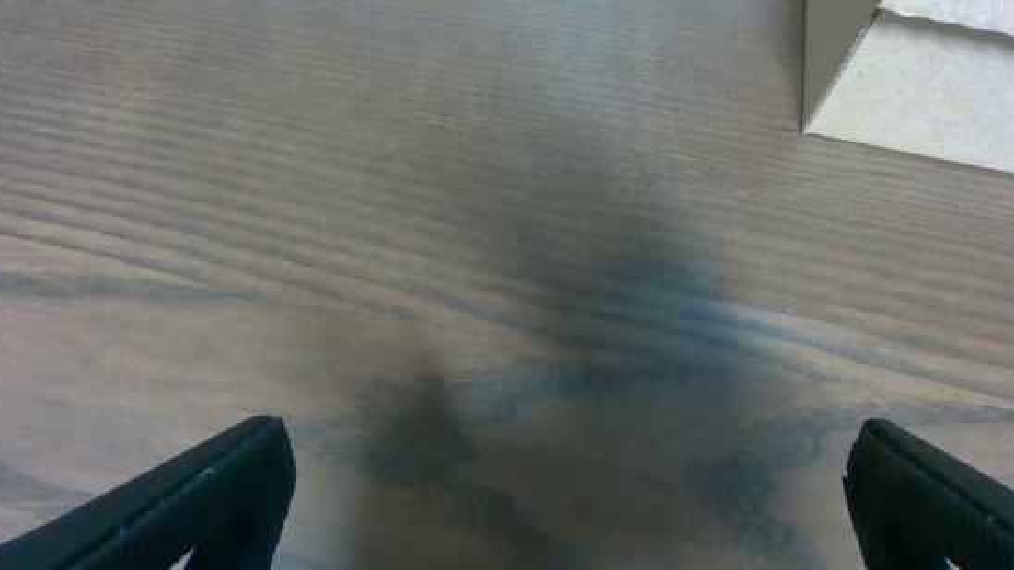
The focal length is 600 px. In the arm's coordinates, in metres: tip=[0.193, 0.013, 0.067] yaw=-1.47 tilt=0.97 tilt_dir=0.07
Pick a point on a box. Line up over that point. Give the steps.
Box: pixel (979, 2)
Spot straight below the gripper: (547, 501)
Gap right in the image ≈ 0.117 m
Gap up in the image ≈ 0.125 m
Image right, in the arm's axes = (cos(yaw), sin(yaw)) = (cos(-1.47), sin(-1.47)) = (0.101, -0.995)
Image up, in the arm's axes = (-sin(yaw), cos(yaw)) = (0.995, 0.101)
Move = gap right × image right + gap up × image up = 0.117 × (0.101, -0.995) + 0.125 × (0.995, 0.101) = (0.136, -0.104) m
Target = tip + move = (0.193, 0.013) + (0.136, -0.104) = (0.329, -0.091) m
Distance to move = √(0.136² + (-0.104)²) = 0.171 m
Lined up to begin with (within 0.02 m)? 0.171 ≥ 0.02, so no
